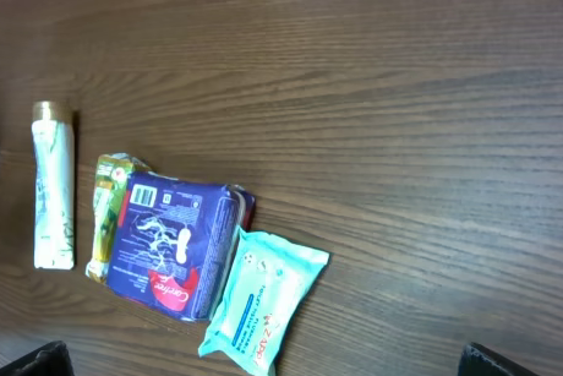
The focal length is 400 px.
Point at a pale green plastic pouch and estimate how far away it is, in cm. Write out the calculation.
Location: (278, 267)
Edge pixels: (242, 366), (284, 240)
Size in the image = √((284 − 242)² + (366 − 240)²) = 133 px
Physical size ≈ 11.7 cm
Distance from the camera = focal length × physical size / size in the image = 400 × 11.7 / 133 = 35.2 cm
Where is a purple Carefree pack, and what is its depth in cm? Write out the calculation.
Location: (182, 216)
Edge pixels: (161, 310), (193, 183)
Size in the image = √((193 − 161)² + (310 − 183)²) = 131 px
Physical size ≈ 11.8 cm
Distance from the camera = focal length × physical size / size in the image = 400 × 11.8 / 131 = 36.0 cm
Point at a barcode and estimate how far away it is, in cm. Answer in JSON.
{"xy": [145, 194], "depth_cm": 38.4}
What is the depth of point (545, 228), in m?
0.276
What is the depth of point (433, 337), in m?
0.301
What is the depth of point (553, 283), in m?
0.270
